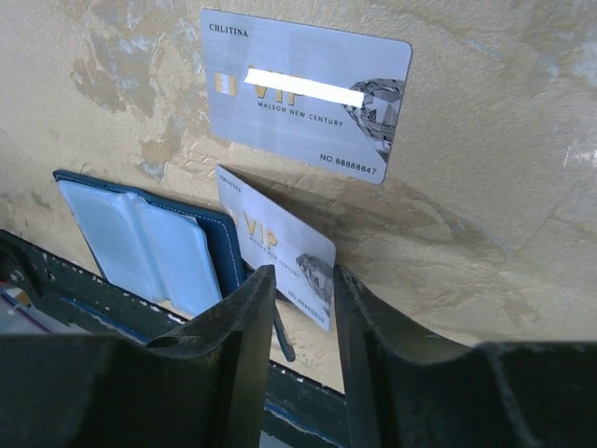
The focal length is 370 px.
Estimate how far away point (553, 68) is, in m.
0.10
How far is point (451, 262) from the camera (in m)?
0.16
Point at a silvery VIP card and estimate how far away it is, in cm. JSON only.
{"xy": [308, 93], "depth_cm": 14.2}
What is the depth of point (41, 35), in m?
0.19
